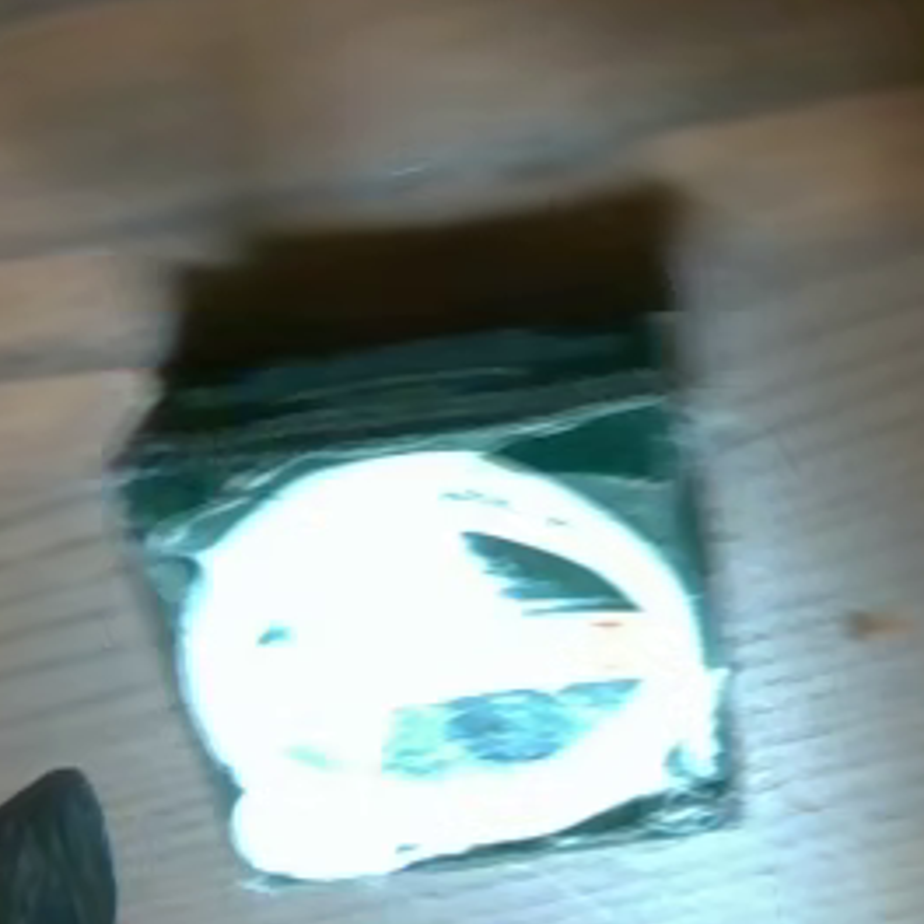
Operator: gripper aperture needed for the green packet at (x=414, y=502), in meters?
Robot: 0.057 m
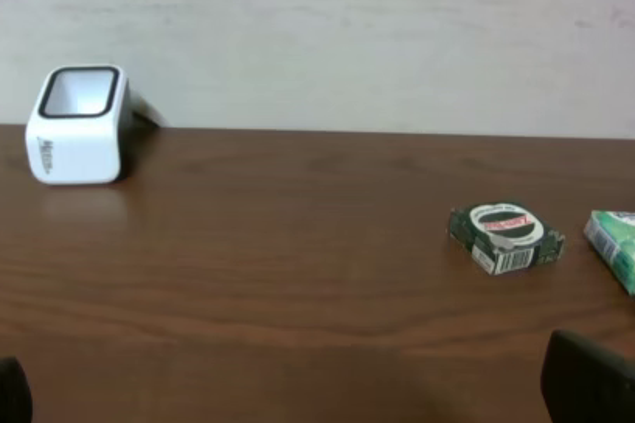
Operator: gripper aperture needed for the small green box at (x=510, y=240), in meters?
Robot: 0.066 m
